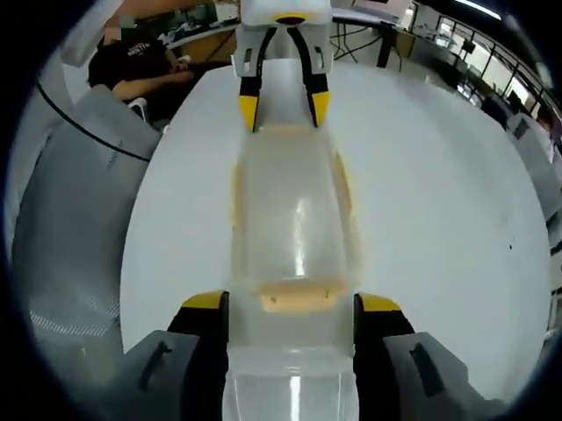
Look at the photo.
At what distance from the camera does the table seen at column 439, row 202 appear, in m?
Estimated at 0.176 m.

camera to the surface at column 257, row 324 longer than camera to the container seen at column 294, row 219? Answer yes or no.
no

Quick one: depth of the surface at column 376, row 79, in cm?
About 30.4 cm from the camera.

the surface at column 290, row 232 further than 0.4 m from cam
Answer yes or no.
no

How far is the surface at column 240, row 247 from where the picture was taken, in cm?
16.3 cm.

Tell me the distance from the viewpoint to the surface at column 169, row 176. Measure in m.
That's 0.201 m.

